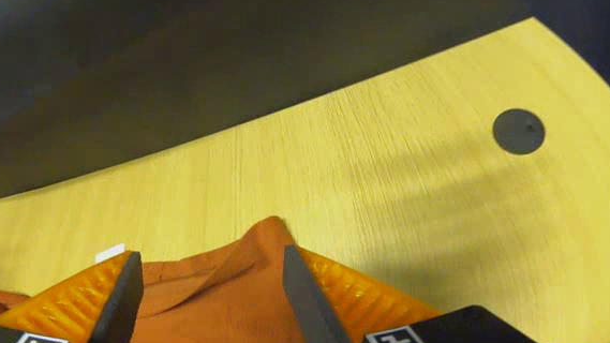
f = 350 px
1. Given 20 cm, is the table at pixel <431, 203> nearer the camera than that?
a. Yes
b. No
b
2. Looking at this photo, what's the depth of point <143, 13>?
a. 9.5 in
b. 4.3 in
a
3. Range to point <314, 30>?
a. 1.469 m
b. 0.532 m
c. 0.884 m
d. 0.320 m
d
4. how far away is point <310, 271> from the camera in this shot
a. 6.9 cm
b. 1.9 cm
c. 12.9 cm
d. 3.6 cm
c
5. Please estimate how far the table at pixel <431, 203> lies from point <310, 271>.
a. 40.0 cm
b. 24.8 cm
b
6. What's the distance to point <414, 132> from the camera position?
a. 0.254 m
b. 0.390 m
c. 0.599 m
b
